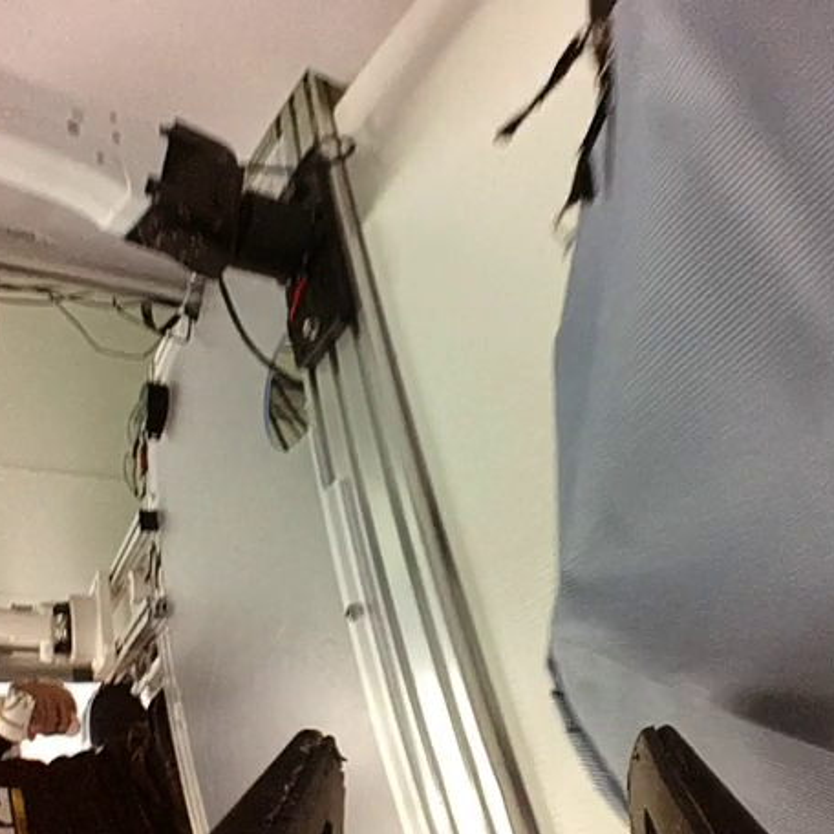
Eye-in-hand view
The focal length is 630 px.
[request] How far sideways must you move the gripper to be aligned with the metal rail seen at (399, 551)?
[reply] left 53 millimetres
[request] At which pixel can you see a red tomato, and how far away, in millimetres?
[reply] not in frame
